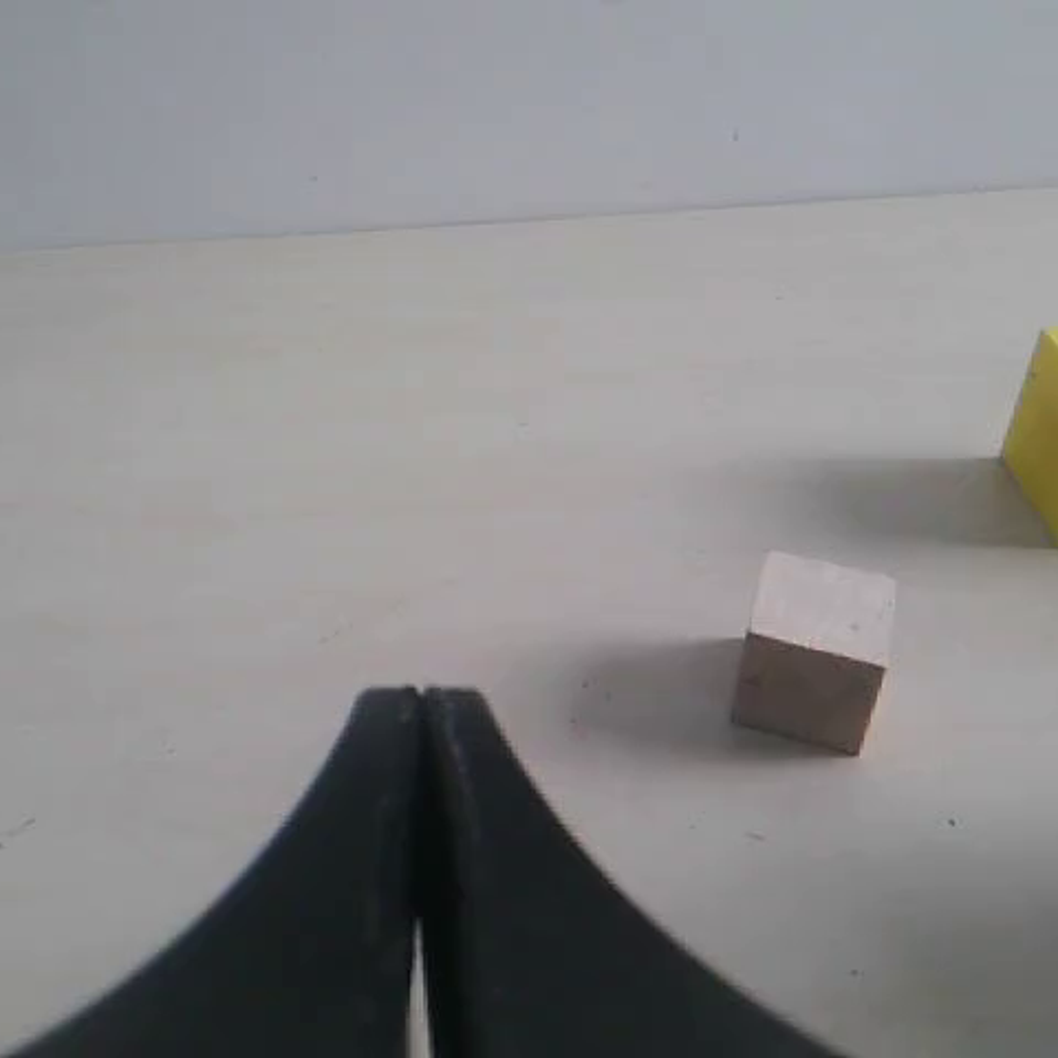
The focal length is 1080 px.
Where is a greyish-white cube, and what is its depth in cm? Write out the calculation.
Position in the image: (823, 616)
Edge pixels: (796, 739), (836, 565)
Size in pixels = √((836 - 796)² + (739 - 565)²) = 179 px
Physical size ≈ 5.4 cm
Depth = focal length × physical size / size in pixels = 1080 × 5.4 / 179 = 32.6 cm
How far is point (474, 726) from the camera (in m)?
0.105
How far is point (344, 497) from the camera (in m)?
0.441
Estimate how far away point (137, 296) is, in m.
0.600
